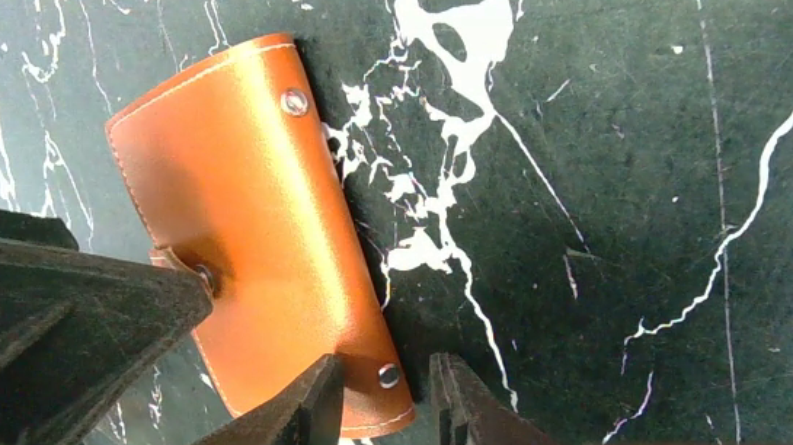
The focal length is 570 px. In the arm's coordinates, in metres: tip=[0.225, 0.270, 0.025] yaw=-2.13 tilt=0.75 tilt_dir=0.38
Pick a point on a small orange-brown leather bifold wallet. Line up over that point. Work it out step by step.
Small orange-brown leather bifold wallet: at (221, 156)
Where the gripper would land: (388, 362)
Offset right in the picture ≈ -0.043 m
Offset up in the picture ≈ 0.050 m
Picture right, in the arm's axes = (cos(yaw), sin(yaw)) = (cos(-2.13), sin(-2.13)) = (-0.531, -0.848)
Picture up, in the arm's axes = (-sin(yaw), cos(yaw)) = (0.848, -0.531)
Move = offset right × picture right + offset up × picture up = -0.043 × (-0.531, -0.848) + 0.050 × (0.848, -0.531) = (0.065, 0.010) m
New position = tip + move = (0.225, 0.270) + (0.065, 0.010) = (0.290, 0.280) m
Distance to move = √(0.065² + 0.010²) = 0.066 m
Lined up before the move (within 0.02 m)? 0.066 ≥ 0.02, so no
